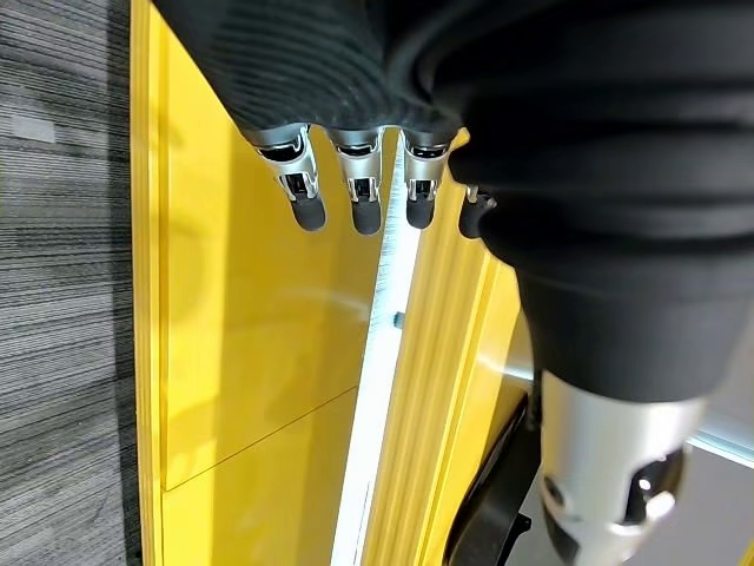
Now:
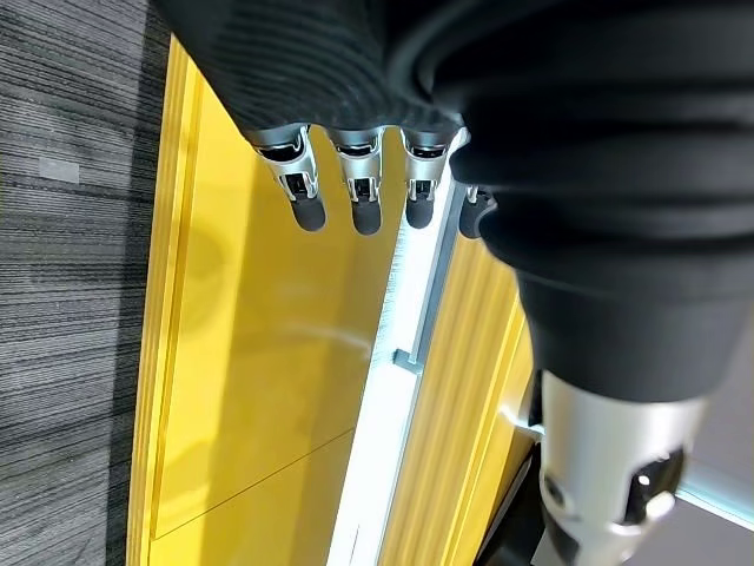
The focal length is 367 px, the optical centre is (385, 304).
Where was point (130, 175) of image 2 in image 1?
[107, 132]
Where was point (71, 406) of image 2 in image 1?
[73, 370]
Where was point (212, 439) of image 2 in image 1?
[214, 395]
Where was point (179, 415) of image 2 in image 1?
[178, 372]
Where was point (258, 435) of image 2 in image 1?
[260, 392]
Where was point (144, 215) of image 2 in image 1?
[125, 175]
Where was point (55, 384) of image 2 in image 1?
[55, 350]
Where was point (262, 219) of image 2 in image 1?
[245, 171]
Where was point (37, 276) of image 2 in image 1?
[23, 240]
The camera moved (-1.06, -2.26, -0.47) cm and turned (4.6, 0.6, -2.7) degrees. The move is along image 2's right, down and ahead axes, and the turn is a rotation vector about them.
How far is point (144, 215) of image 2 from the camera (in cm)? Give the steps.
In image 1: (125, 175)
Lens distortion: small
Corrected for the turn = (125, 175) rotated by (-4.6, -0.6, 2.7) degrees = (132, 195)
Parallax in y = 195 - 215 = -20 px
Pixels from centre = 195 - 304 = -109 px
Depth = (focal length * move down - pixels from centre * move ahead) / parallax = (367 * (-2.26) - (-109) * (-0.47)) / (-20) = (-829.42 - 51.23) / (-20) = -880.65 / (-20) = 44.0 cm
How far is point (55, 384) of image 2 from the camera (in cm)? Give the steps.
In image 1: (55, 350)
Lens distortion: small
Corrected for the turn = (55, 350) rotated by (-4.6, -0.6, 2.7) degrees = (41, 365)
Parallax in y = 365 - 384 = -19 px
Pixels from centre = 365 - 304 = 61 px
Depth = (focal length * move down - pixels from centre * move ahead) / parallax = (367 * (-2.26) - 61 * (-0.47)) / (-19) = (-829.42 - (-28.67)) / (-19) = -800.75 / (-19) = 42.1 cm
